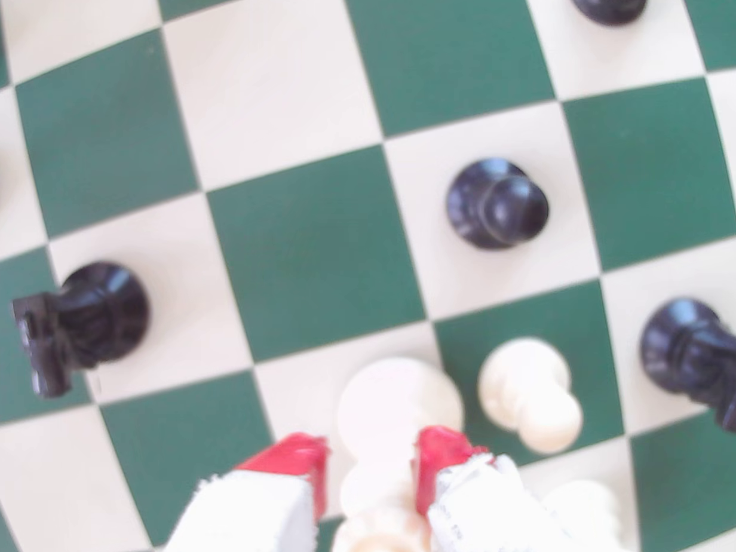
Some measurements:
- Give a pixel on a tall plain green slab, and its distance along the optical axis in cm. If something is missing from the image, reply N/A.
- N/A
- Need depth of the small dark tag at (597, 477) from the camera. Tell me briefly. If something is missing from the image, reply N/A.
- N/A
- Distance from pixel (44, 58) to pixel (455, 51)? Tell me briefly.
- Taking depth into account, pixel (455, 51) and pixel (44, 58) are 8.9 cm apart.
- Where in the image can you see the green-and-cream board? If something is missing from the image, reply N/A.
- (318, 275)
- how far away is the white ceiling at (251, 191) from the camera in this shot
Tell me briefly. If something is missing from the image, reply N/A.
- N/A
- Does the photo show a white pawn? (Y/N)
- Y.
